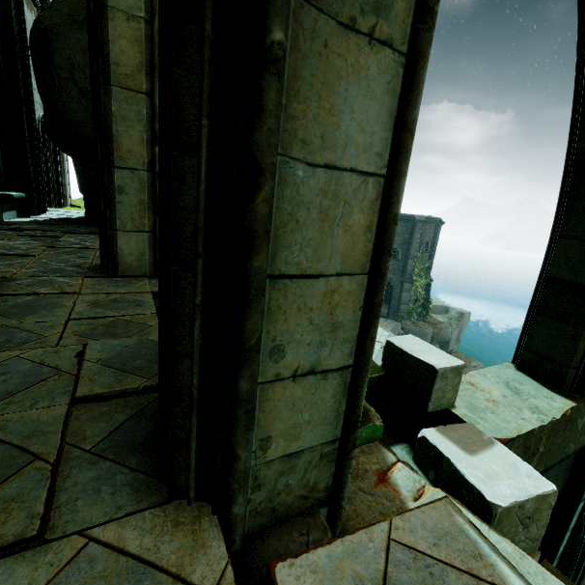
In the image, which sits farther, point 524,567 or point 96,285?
point 96,285

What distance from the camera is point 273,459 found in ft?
4.05

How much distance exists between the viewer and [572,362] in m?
3.21

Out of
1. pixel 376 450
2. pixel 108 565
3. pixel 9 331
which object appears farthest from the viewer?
pixel 9 331

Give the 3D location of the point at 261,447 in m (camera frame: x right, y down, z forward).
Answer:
(-0.12, 0.59, 1.18)

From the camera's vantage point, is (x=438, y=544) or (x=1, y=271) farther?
(x=1, y=271)

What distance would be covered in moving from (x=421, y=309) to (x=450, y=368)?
3043cm

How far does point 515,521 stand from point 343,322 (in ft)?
5.88

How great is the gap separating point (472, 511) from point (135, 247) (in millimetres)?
4800

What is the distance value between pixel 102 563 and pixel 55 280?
396cm

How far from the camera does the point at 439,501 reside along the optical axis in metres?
1.45

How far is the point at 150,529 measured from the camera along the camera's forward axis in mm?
1182

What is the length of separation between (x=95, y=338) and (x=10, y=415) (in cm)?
115

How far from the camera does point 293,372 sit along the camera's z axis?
115 centimetres

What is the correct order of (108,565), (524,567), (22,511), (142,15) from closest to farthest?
(108,565)
(22,511)
(524,567)
(142,15)

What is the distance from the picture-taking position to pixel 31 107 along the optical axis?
9966 millimetres

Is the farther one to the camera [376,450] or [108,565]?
[376,450]

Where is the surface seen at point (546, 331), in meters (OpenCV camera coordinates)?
(2.84, 0.43, 3.41)

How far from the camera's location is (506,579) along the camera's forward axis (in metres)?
1.16

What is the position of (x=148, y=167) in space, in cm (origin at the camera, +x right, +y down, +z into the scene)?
(-204, -177, 440)

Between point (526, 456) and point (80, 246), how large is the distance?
7.70 meters

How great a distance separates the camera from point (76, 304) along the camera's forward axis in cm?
340

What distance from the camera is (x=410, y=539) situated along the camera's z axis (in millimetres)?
1267
